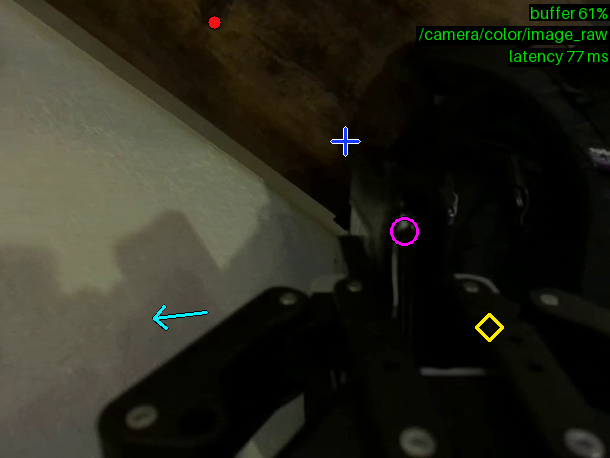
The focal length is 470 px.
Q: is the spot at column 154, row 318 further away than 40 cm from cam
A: No
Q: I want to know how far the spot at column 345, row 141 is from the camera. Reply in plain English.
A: Approximately 49.5 cm.
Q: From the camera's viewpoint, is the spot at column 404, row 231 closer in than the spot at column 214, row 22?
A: Yes
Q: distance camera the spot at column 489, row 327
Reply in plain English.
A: Around 10.2 cm.
